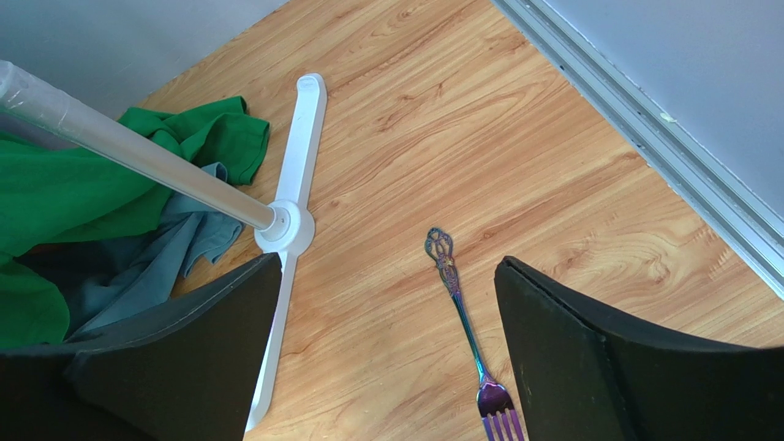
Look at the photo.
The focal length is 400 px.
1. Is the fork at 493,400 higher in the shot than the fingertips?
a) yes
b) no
b
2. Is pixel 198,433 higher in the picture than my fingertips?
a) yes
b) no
b
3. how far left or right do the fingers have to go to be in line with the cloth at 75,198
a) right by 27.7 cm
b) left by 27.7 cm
b
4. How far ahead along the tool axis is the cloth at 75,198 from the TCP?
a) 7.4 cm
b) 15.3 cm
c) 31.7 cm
b
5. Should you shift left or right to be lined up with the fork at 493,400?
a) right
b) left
a
